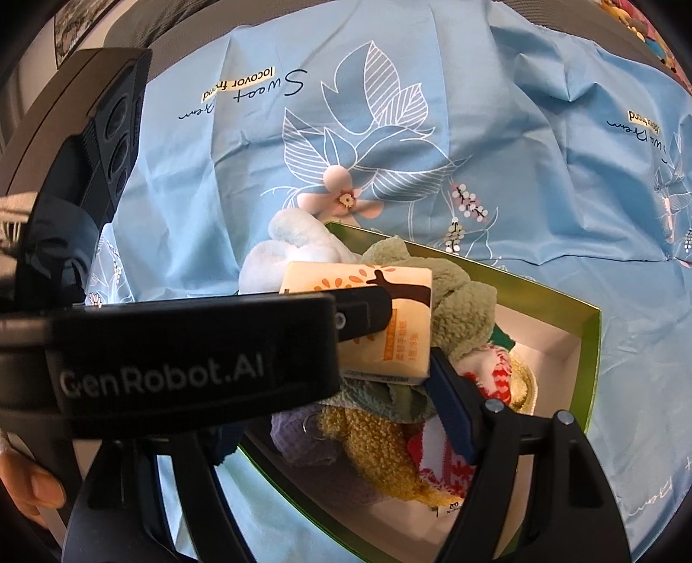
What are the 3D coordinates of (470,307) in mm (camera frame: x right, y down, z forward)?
(58, 12, 115)

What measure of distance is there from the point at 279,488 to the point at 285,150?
26.9 centimetres

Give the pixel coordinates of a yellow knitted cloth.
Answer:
(372, 442)

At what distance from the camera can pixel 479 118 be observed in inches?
7.17

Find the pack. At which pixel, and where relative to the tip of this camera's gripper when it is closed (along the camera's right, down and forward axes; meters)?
(412, 325), offset (0.025, -0.020, -0.028)

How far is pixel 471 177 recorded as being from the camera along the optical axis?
23.4 cm

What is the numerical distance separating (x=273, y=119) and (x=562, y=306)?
30.2 centimetres

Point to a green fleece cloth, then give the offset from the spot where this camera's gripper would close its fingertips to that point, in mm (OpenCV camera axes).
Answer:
(459, 303), offset (51, -27, -12)

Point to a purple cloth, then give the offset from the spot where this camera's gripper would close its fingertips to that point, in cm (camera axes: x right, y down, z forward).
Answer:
(303, 438), offset (-2.6, 5.2, 0.2)

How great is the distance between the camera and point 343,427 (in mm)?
134

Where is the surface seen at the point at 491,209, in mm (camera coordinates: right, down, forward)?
(161, -82, 259)

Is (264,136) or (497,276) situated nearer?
(497,276)

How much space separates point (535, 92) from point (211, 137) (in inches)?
14.96

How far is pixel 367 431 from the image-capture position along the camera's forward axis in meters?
0.129

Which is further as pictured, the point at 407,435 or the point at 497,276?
the point at 497,276

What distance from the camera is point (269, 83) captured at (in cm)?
20.8

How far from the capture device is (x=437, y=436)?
97mm

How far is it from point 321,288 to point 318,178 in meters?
0.145

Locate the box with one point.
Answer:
(591, 347)

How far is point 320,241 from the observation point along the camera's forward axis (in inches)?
6.36

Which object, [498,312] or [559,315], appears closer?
[559,315]

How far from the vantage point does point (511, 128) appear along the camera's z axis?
19.4 centimetres
